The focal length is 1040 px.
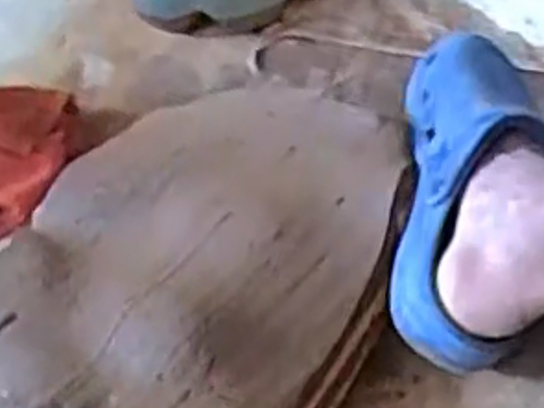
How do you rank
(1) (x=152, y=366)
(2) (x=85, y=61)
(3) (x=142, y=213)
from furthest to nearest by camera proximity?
(2) (x=85, y=61) > (3) (x=142, y=213) > (1) (x=152, y=366)

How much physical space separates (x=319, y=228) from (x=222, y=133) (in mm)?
121

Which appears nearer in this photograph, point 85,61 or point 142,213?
point 142,213

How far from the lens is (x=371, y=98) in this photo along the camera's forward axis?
34.89 inches

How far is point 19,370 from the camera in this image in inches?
25.85

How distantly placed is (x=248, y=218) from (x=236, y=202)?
0.057 feet

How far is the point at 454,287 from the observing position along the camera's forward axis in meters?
0.630

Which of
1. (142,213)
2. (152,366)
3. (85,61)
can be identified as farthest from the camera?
(85,61)

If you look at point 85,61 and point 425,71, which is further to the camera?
point 85,61

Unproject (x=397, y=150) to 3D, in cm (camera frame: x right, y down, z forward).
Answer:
(8.6, -3.6, 70.4)

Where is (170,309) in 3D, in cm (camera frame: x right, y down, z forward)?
(-6.4, 6.7, 66.4)

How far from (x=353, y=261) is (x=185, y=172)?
14.3 cm

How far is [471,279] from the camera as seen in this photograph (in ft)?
2.056

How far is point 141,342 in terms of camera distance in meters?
0.652

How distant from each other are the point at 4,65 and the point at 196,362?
489mm

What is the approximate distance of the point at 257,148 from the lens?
75.0 cm

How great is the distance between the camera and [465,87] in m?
0.711

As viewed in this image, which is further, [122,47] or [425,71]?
[122,47]

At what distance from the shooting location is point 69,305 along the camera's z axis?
69.7 centimetres

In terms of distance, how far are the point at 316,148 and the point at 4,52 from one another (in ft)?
1.368

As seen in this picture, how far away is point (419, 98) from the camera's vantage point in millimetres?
735

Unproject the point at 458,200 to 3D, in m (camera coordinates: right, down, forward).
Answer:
(0.117, -0.002, 0.645)

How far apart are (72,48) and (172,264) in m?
0.392
